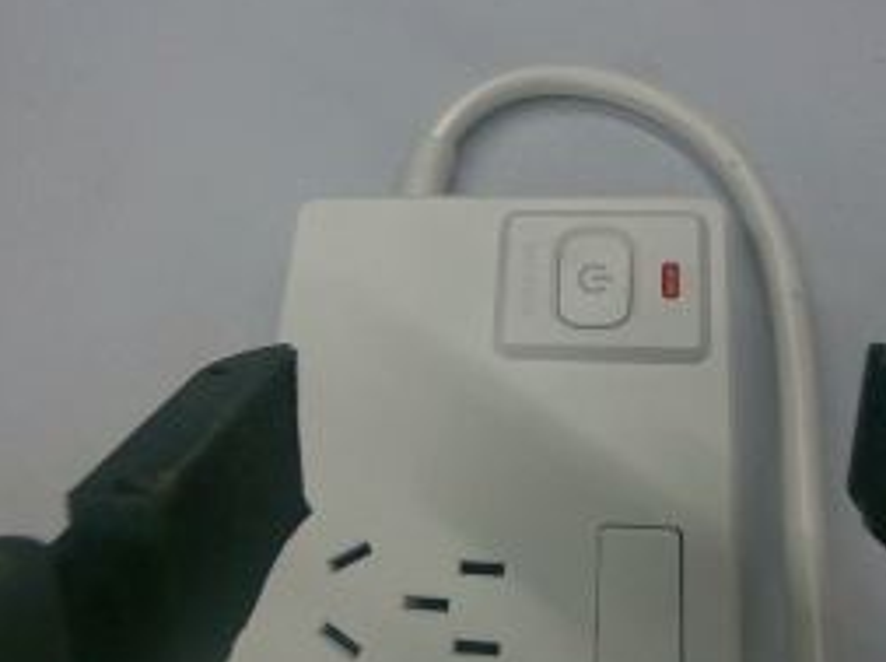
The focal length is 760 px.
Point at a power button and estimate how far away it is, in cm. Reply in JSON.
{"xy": [597, 264], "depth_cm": 14.1}
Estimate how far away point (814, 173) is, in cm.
16.8
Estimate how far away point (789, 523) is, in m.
0.135
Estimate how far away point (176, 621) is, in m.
0.067
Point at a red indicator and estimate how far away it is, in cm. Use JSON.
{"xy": [670, 264], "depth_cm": 13.9}
